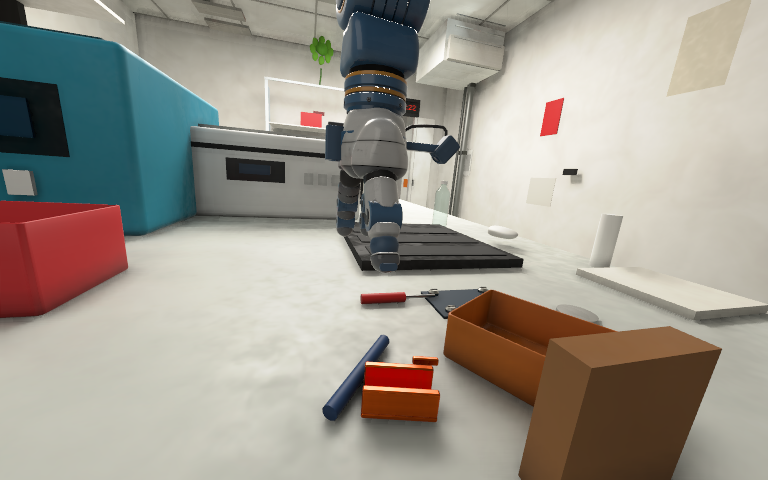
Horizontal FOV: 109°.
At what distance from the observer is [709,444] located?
0.26 m

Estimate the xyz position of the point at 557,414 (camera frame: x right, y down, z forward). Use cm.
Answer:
(11.5, 11.6, 18.3)

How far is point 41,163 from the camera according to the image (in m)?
0.69

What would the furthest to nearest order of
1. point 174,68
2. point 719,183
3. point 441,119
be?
1. point 441,119
2. point 174,68
3. point 719,183

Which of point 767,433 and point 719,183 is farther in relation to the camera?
point 719,183

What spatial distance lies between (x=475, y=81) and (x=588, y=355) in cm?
481.3

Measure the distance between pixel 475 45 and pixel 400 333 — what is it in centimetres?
414.7

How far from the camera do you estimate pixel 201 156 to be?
1109 mm

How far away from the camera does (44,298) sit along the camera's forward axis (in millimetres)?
380

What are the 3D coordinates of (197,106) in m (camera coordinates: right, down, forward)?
(-0.777, -0.556, 1.148)

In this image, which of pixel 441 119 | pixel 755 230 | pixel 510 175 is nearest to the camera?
pixel 755 230

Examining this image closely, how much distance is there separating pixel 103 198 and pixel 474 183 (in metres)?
4.25

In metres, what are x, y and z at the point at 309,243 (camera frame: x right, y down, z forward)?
(-0.233, 0.011, 0.861)

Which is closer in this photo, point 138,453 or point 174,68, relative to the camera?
point 138,453

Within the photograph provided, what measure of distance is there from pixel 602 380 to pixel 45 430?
41.7 cm

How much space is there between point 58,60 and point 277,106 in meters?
4.38

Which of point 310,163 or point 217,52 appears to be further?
point 217,52

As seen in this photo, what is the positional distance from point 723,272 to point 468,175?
121.83 inches

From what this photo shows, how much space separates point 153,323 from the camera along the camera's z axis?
0.38 metres

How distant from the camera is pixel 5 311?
0.36 m

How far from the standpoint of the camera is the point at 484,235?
1.21 m

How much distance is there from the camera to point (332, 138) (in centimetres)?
25.5

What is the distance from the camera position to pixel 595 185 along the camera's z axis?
249.1 centimetres
